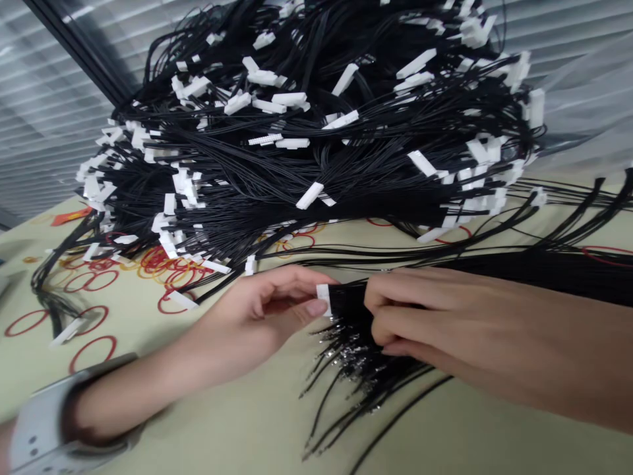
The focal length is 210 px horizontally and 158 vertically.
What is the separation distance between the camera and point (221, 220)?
7.89 inches

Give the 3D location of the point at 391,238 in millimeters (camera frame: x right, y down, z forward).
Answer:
(78, 2, 230)

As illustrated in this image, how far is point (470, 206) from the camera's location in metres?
0.215

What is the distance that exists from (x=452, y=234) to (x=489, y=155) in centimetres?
9.7

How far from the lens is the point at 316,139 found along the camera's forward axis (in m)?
0.204

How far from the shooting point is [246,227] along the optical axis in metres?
0.213

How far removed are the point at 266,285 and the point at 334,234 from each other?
5.20 inches

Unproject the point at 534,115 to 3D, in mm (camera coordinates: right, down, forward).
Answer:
(152, -114, 163)

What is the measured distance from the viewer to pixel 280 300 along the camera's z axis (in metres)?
0.170

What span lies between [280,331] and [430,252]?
0.546 ft

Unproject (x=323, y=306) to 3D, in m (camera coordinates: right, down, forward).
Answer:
(0.004, 0.064, 0.147)

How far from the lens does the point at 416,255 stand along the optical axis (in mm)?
210

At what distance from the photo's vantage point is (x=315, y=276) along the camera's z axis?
0.505ft

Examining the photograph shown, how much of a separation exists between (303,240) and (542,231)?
225 mm

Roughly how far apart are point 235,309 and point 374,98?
248mm

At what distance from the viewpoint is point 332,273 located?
0.200m

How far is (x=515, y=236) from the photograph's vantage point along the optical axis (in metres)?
0.215
